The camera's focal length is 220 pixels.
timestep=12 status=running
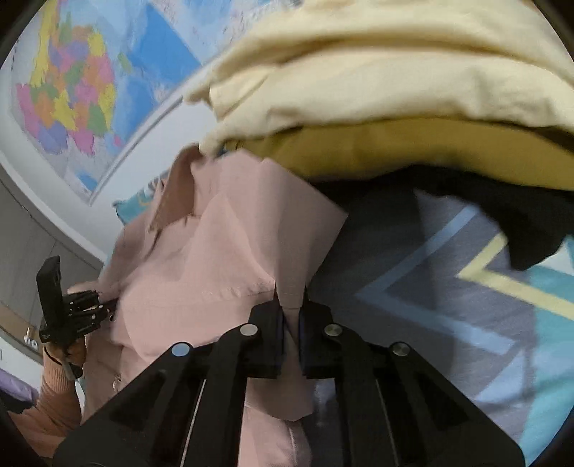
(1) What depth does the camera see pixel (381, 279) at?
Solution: 13.6 centimeters
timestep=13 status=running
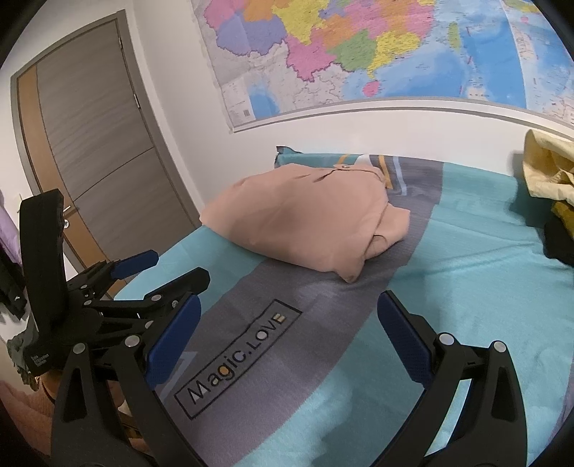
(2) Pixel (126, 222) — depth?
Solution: 101.6 centimeters
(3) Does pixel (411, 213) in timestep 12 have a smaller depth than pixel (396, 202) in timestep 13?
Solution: yep
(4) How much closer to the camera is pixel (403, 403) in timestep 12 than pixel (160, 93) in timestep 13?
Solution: 85.4 centimeters
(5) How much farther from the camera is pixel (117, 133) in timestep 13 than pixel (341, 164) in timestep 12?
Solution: 74.7 centimeters
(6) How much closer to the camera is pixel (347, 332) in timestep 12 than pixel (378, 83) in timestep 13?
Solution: 21.5 centimeters
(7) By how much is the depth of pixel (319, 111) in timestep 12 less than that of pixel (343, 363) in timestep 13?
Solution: 4.4 centimeters
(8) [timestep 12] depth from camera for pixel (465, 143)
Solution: 6.7 centimeters
